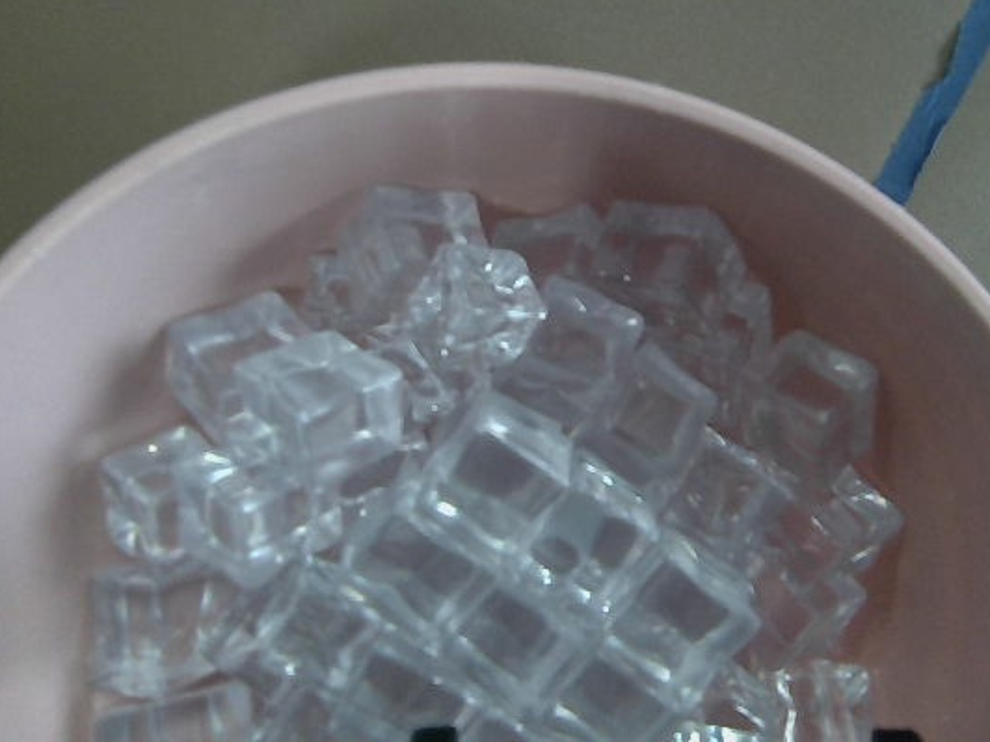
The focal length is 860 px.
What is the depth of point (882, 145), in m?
0.223
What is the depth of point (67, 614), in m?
0.173
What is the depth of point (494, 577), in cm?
16.7
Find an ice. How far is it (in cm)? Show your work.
Pixel: (136, 477)
Edge pixels: (132, 554), (157, 436)
Size in the image = sqrt((157 - 132)^2 + (554 - 436)^2) = 121 px
Actual size: about 2.5 cm
Depth = focal length * actual size / size in the image = 860 * 2.5 / 121 = 17.8 cm
